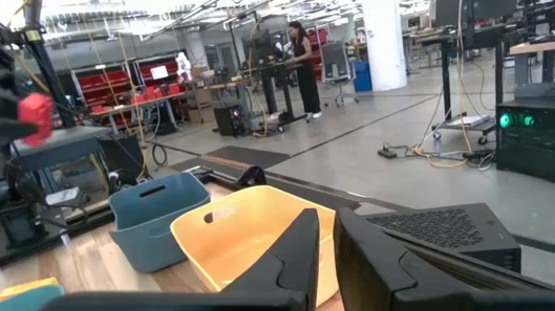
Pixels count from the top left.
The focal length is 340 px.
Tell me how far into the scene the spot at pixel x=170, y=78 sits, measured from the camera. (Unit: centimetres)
542.6 centimetres
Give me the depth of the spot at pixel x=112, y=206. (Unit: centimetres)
59.1 centimetres
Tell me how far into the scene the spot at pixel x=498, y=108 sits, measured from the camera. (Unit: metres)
2.436 metres
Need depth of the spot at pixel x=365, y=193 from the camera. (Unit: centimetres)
248.9 centimetres
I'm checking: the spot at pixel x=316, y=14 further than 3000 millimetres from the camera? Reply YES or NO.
YES
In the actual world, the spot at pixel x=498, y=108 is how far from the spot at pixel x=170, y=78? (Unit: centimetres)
452.9 centimetres
